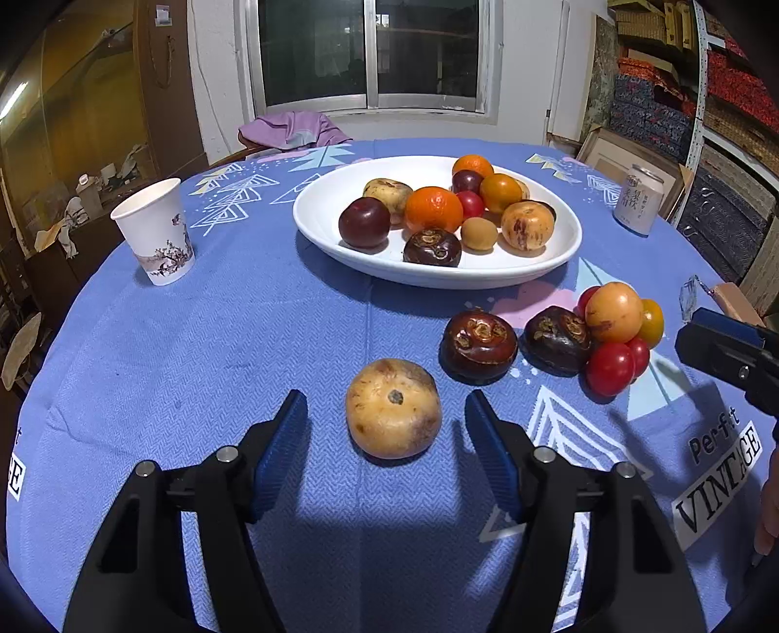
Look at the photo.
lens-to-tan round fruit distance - 11.5 centimeters
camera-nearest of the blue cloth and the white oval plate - the blue cloth
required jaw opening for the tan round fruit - 4.0 centimeters
